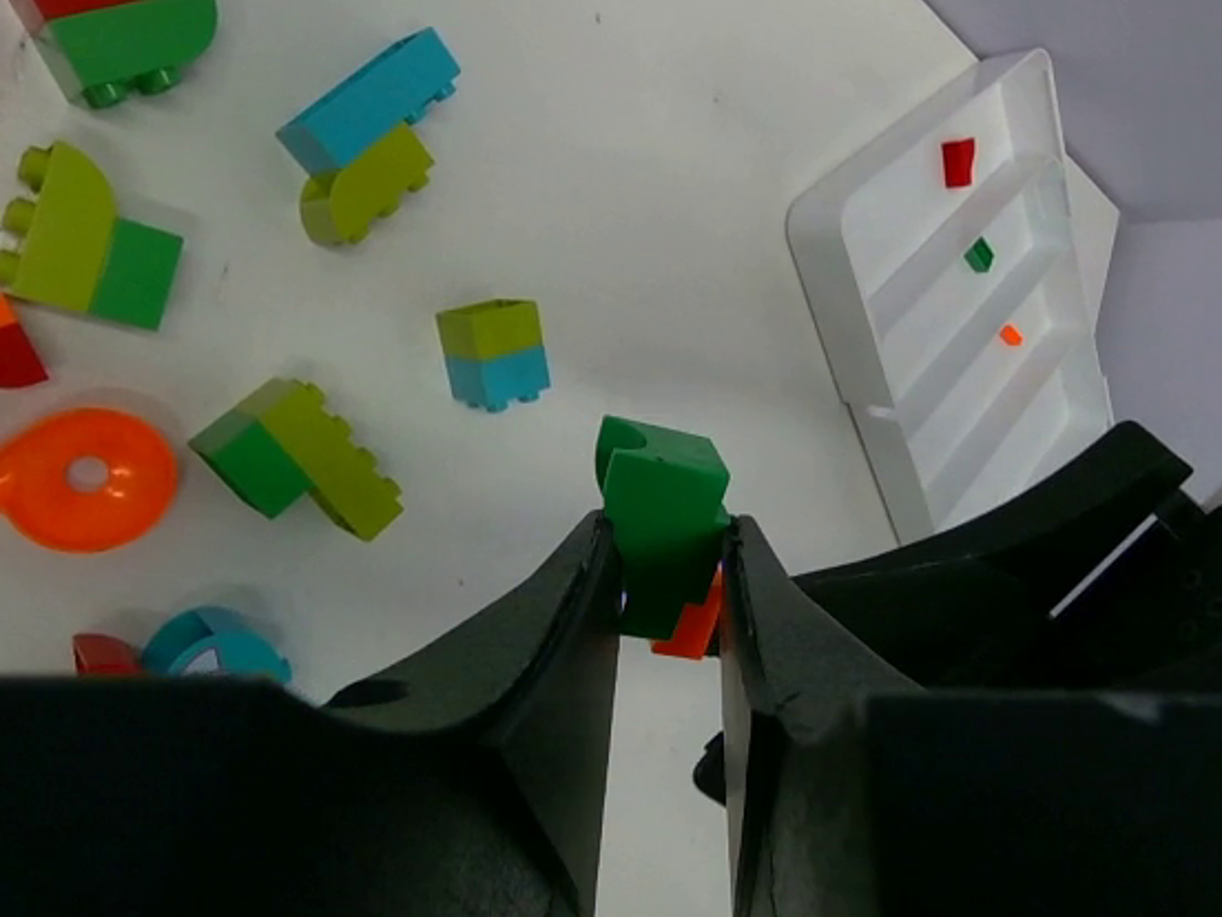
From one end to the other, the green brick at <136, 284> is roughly 30 mm.
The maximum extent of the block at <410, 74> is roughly 69 mm.
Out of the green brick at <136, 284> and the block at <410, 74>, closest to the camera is the green brick.
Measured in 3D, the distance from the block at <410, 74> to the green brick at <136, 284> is 121 mm.
